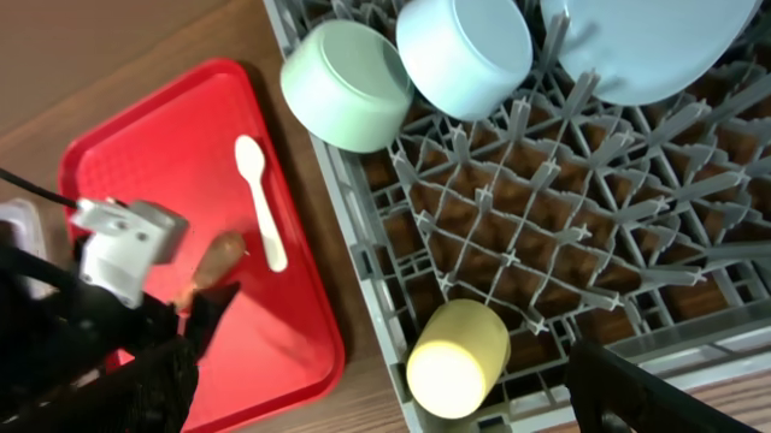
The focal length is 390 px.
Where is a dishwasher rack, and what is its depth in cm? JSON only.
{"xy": [506, 205], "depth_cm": 37.3}
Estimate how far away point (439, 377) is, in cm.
27.8
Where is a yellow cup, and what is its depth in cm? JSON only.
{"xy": [452, 354], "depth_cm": 27.7}
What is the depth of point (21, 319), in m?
0.236
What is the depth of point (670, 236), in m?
0.322
